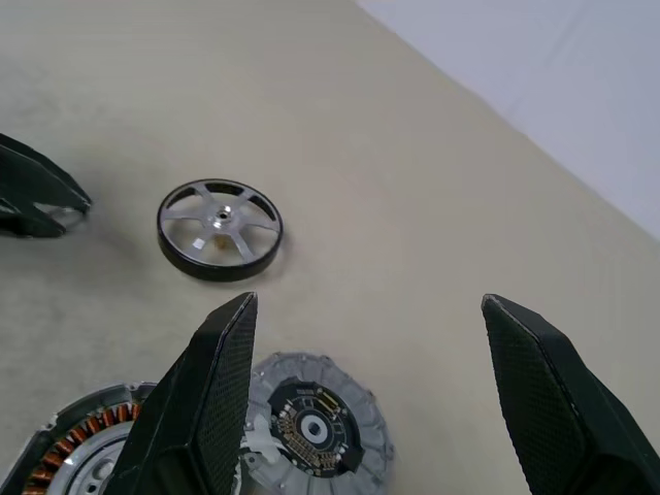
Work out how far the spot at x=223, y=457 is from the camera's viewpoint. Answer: about 2.9 in
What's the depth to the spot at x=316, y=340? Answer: about 10.0 in
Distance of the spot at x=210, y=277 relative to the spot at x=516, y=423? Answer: about 7.9 in
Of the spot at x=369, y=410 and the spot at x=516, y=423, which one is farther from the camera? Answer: the spot at x=369, y=410
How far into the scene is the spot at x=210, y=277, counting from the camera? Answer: about 9.9 in
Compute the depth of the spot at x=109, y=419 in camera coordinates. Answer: about 6.8 in
